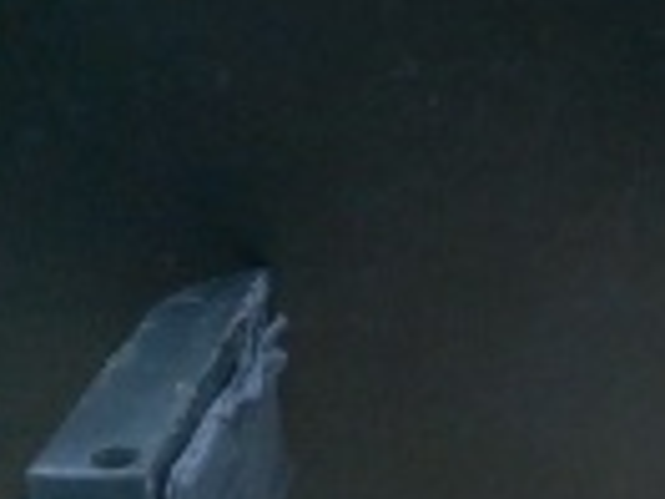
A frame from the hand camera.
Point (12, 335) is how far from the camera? 10.0 cm
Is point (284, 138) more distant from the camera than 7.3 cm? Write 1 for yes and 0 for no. 1
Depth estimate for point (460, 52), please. 10.4 cm
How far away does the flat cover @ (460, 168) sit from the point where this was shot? 10.1 cm
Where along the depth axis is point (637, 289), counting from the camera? 11.2 cm
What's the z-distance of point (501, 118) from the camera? 10.8 cm
